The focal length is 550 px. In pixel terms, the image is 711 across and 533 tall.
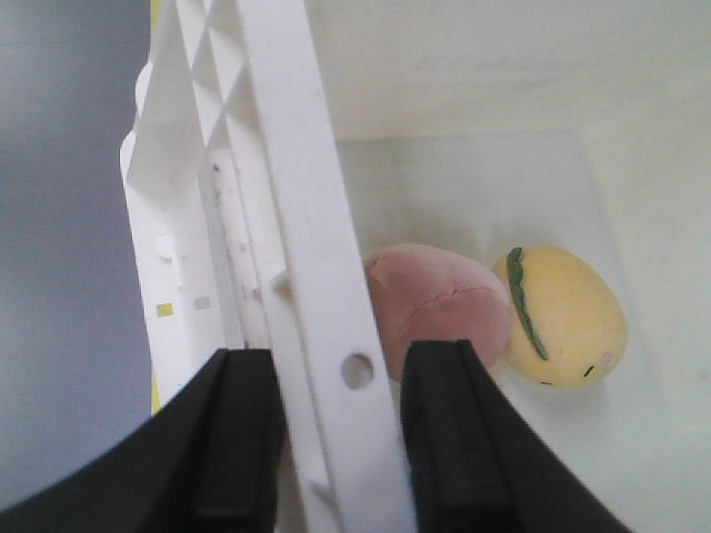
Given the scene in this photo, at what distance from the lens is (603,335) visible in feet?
0.994

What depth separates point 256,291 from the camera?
4.77 inches

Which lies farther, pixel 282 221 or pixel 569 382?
pixel 569 382

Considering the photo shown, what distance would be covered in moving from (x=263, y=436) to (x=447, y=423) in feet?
0.092

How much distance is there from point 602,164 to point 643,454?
217mm

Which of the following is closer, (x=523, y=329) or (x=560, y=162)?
(x=523, y=329)

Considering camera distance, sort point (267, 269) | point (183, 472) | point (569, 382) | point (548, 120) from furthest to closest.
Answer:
point (548, 120), point (569, 382), point (267, 269), point (183, 472)

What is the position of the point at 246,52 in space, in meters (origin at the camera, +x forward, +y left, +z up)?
(0.102, 0.018, 0.035)

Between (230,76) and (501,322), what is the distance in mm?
204

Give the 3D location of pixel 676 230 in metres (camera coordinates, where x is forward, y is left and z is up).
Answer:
(0.395, -0.238, 0.008)

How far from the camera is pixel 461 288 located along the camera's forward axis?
276 mm

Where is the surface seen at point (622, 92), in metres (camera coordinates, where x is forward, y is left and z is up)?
(0.394, -0.199, 0.107)

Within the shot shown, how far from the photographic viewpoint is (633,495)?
344 millimetres

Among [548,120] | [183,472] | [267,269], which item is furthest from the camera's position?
[548,120]

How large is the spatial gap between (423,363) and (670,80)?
1.238 ft

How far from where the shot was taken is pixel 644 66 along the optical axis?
0.350 metres

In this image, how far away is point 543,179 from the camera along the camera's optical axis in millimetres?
429

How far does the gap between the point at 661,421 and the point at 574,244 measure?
14.0 cm

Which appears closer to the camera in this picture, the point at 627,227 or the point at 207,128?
the point at 207,128

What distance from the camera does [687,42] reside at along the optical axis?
1.078 feet

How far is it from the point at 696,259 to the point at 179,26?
1.232ft

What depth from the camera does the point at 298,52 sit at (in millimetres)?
104

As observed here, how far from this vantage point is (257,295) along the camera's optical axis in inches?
4.73
